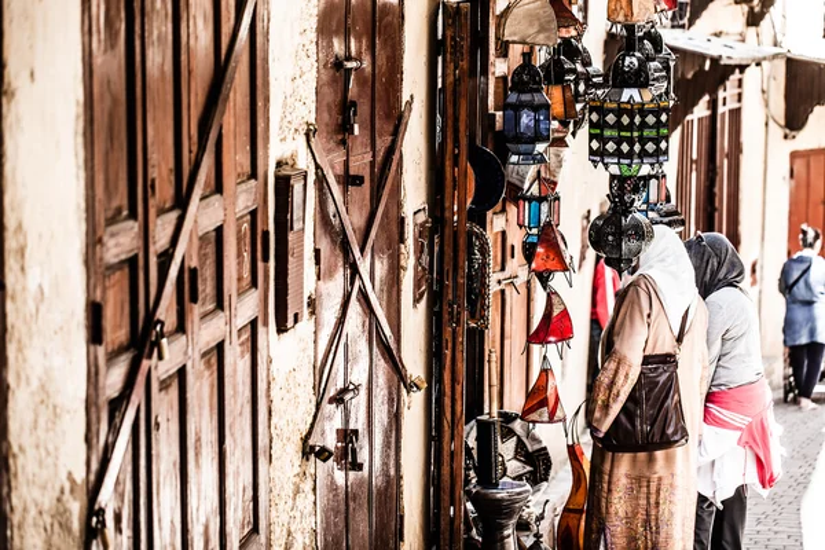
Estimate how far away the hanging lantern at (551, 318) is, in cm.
759.0
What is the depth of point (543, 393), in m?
7.488
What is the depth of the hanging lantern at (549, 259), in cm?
753.5
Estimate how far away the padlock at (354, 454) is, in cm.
551.2
